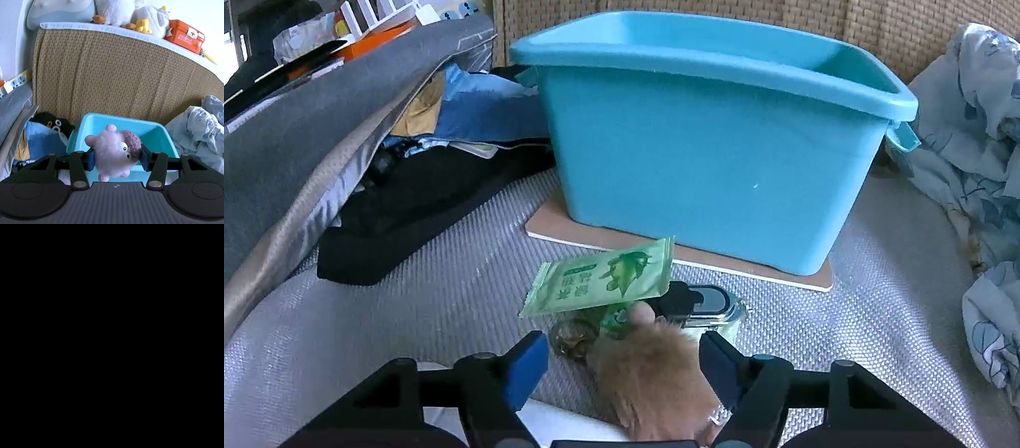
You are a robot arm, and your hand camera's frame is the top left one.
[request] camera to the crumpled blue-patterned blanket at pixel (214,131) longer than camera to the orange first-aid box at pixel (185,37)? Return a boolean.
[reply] False
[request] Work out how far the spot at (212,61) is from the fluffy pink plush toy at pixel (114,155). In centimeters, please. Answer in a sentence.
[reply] I get 83.3 cm.
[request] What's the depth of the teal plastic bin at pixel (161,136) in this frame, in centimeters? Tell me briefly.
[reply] Roughly 37.9 cm from the viewpoint.
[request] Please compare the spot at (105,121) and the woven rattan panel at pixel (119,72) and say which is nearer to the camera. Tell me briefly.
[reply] Looks like the spot at (105,121).
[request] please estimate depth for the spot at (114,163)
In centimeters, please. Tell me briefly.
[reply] Roughly 11.7 cm.
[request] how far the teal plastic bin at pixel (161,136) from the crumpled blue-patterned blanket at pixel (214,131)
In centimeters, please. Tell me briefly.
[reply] About 19.4 cm, straight-line.
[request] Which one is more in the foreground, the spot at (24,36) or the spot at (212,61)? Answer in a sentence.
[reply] I'd say the spot at (24,36).
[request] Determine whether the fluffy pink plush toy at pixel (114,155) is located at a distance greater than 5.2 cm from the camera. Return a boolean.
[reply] True
